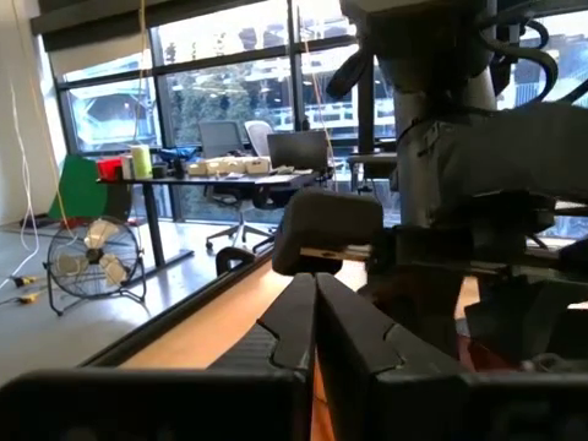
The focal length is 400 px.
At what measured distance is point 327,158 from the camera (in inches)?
96.25

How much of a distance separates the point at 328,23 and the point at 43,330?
3.184m

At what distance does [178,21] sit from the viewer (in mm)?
3949

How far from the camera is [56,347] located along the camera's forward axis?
2.212 m

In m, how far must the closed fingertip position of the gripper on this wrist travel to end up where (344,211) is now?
0.086

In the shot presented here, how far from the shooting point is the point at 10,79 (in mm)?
4683

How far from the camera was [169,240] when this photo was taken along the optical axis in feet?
13.158

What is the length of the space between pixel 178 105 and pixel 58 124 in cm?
186.9

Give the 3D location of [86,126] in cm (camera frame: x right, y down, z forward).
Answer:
(-258.6, -116.7, 482.2)

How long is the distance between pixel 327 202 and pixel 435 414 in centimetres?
15.2

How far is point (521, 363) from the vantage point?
0.578ft

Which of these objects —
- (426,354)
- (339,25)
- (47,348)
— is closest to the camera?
(426,354)

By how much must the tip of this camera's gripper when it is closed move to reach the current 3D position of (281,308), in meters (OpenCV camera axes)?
(-0.008, -0.002, -0.027)

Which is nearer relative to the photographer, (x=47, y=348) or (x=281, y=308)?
(x=281, y=308)

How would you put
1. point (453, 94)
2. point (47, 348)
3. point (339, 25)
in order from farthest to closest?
point (339, 25) > point (47, 348) > point (453, 94)

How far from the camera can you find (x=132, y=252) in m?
3.028

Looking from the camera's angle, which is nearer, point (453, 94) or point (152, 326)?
point (453, 94)

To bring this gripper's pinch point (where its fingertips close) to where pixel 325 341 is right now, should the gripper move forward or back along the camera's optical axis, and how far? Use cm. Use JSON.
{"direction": "back", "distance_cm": 1.8}

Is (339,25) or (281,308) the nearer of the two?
(281,308)

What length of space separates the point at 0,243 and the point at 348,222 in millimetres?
5480

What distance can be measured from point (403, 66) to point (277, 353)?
19.4 centimetres

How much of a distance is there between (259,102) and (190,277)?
5.942ft

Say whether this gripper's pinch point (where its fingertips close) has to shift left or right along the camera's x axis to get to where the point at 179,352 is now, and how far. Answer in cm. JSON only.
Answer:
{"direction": "left", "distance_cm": 15.0}

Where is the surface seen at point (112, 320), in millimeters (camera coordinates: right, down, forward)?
(-1189, 652, 2530)

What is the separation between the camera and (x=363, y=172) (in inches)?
45.49

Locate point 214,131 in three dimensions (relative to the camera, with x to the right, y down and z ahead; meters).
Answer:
(-0.682, -0.763, 3.395)

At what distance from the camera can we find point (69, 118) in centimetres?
488.9
